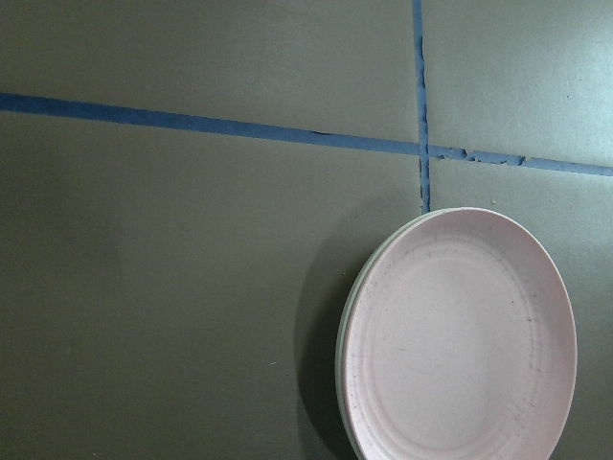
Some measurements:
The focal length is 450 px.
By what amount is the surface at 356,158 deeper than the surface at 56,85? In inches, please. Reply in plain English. 3.5 inches behind.
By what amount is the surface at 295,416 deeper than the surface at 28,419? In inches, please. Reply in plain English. 2.7 inches behind.
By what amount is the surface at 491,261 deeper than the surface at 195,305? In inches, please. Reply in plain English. 3.5 inches behind.
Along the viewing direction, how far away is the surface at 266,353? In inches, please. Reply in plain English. Somewhere near 11.9 inches.
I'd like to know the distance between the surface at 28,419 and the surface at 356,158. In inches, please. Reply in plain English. ~10.5 inches
